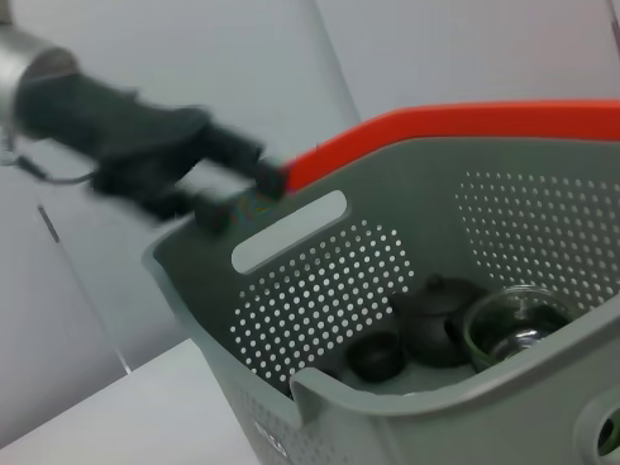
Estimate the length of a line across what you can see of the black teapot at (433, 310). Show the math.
Physical size ≈ 7.0 cm
Opposite edges: (421, 362), (442, 276)
Size in the image = √((442 − 421)² + (362 − 276)²) = 89 px
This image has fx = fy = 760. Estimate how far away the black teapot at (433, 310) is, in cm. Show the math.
Distance = focal length × physical size ÷ size in the image = 760 × 7.0 ÷ 89 = 59.8 cm
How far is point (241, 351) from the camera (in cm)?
61.1
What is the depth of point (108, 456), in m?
0.716
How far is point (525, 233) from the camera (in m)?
0.544
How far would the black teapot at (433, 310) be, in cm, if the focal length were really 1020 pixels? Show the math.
Distance = focal length × physical size ÷ size in the image = 1020 × 7.0 ÷ 89 = 80.2 cm
